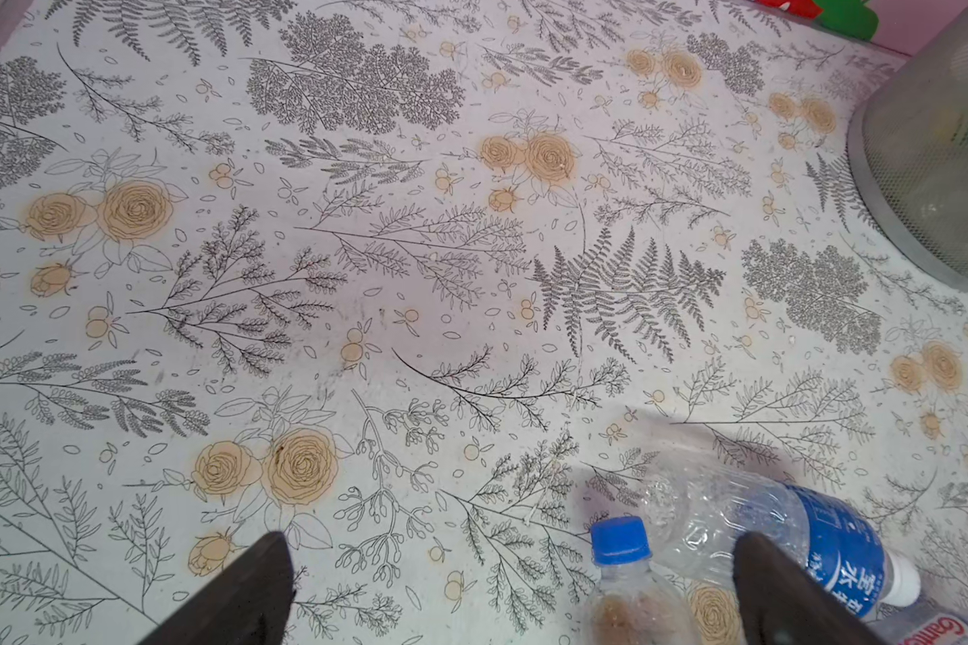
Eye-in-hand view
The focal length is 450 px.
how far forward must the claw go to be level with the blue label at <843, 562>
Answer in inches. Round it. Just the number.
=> 4
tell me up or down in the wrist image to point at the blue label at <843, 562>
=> down
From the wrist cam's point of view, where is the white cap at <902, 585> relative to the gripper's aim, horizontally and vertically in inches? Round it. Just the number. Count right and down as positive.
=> +9, +7
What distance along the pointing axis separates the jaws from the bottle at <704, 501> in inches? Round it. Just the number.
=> 5
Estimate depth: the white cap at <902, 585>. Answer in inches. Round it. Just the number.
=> 10
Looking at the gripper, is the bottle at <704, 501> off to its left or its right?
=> right
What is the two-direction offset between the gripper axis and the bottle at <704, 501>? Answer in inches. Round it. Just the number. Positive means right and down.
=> +4, +5
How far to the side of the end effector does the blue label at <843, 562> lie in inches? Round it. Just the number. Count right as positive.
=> +7
